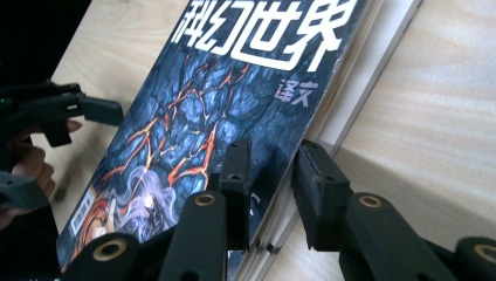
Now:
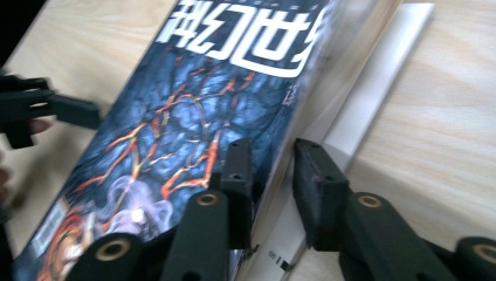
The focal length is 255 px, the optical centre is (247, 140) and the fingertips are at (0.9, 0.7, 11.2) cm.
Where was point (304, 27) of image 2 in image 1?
[296, 16]
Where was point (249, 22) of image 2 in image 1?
[248, 16]
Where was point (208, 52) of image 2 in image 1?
[212, 48]
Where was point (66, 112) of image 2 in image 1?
[93, 112]
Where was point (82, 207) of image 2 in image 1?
[106, 194]
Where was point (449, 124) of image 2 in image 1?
[439, 93]
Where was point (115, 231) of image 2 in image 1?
[131, 214]
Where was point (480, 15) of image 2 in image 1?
out of view
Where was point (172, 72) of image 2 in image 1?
[181, 69]
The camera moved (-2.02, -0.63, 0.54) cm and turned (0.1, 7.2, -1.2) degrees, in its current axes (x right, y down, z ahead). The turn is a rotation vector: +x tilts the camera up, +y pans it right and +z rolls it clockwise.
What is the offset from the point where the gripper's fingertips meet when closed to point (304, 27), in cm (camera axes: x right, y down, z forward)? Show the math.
In image 1: (296, 16)
Lens distortion: small
Without the rotation = (296, 16) rotated by (-0.1, -7.2, 1.2) degrees = (266, 19)
Disparity in x = 266 − 304 = -38 px
Pixels from centre = 266 − 247 = 19 px
Depth = (focal length × move right − pixels from centre × move ahead) / disparity = (255 × (-2.02) − 19 × 0.54) / (-38) = (-515.1 − 10.26) / (-38) = -525.36 / (-38) = 13.8 cm
Right of the camera = (x − centre x) × depth / focal length = (304 − 247) × 13.8 / 255 = 3.1 cm
Down from the camera = (y − centre y) × depth / focal length = (27 − 140) × 13.8 / 255 = -6.1 cm
Offset = (right, down, depth) − fingertips = (3.1, -6.1, 13.8) − (0.9, 0.7, 11.2) = (2.2, -6.8, 2.6) cm
Between the fingers? no
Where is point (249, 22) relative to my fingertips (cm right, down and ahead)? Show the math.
In image 1: (248, 16)
Lens distortion: small
Without the rotation = (248, 16) rotated by (-0.1, -7.2, 1.2) degrees = (218, 15)
Disparity in x = 218 − 249 = -31 px
Pixels from centre = 218 − 247 = -29 px
Depth = (focal length × move right − pixels from centre × move ahead) / disparity = (255 × (-2.02) − (-29) × 0.54) / (-31) = (-515.1 − (-15.66)) / (-31) = -499.44 / (-31) = 16.1 cm
Right of the camera = (x − centre x) × depth / focal length = (249 − 247) × 16.1 / 255 = 0.1 cm
Down from the camera = (y − centre y) × depth / focal length = (22 − 140) × 16.1 / 255 = -7.5 cm
Offset = (right, down, depth) − fingertips = (0.1, -7.5, 16.1) − (0.9, 0.7, 11.2) = (-0.8, -8.2, 4.9) cm
Between the fingers? no
